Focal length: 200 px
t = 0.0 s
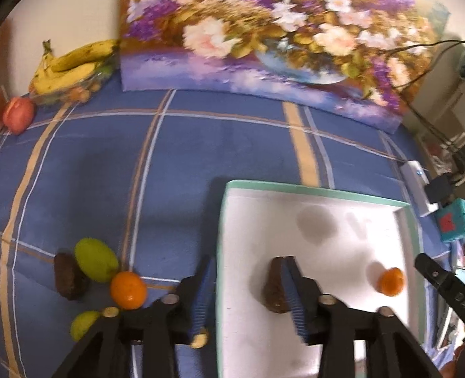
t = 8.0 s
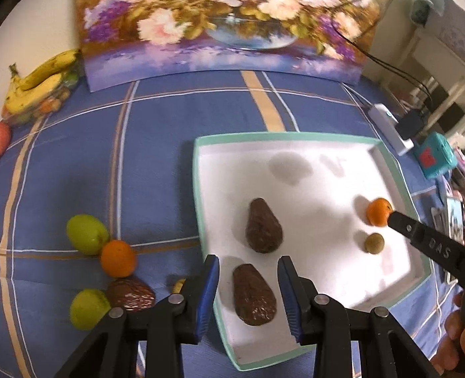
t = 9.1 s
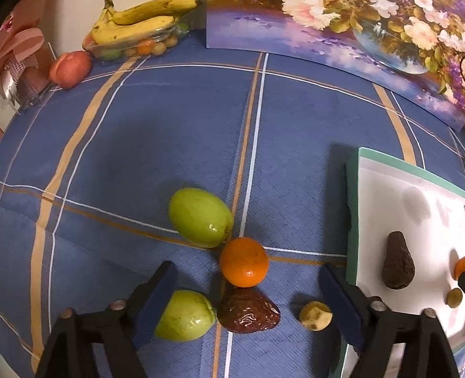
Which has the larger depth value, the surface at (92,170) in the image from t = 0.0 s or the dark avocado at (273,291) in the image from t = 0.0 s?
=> the surface at (92,170) in the image from t = 0.0 s
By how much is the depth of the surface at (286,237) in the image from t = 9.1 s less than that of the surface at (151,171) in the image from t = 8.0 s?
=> 62 millimetres
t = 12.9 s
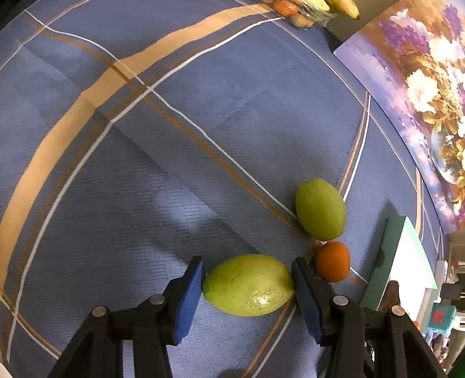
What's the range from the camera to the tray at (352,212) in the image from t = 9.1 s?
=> 150 millimetres
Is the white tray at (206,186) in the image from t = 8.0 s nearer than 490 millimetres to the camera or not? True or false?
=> true
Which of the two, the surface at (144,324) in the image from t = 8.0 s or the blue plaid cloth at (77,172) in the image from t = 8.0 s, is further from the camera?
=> the blue plaid cloth at (77,172) in the image from t = 8.0 s
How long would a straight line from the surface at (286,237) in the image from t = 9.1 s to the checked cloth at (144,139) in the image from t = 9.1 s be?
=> 172 millimetres
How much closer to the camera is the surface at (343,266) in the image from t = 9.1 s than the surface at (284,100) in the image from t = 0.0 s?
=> 186 millimetres
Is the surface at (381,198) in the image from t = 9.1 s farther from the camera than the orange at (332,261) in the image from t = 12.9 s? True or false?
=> true
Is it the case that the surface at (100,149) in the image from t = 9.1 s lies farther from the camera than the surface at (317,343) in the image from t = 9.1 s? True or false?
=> true
